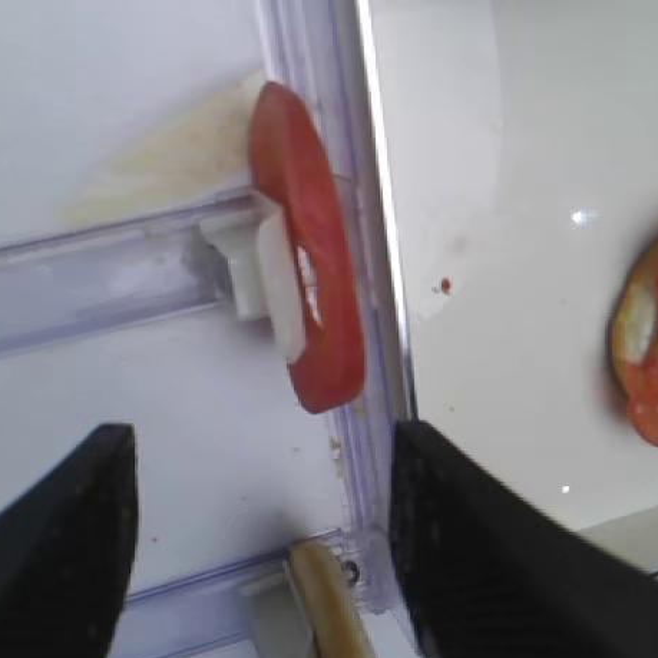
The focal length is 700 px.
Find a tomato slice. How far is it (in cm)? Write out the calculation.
Location: (290, 164)
Endpoints: (276, 83), (337, 404)
Span in the image = sqrt((337 - 276)^2 + (404 - 83)^2) = 327 px
Physical span: about 8.9 cm
Depth = focal length * physical span / span in the image = 700 * 8.9 / 327 = 19.1 cm
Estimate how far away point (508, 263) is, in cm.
25.1
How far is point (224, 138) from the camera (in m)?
0.218
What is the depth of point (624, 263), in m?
0.260
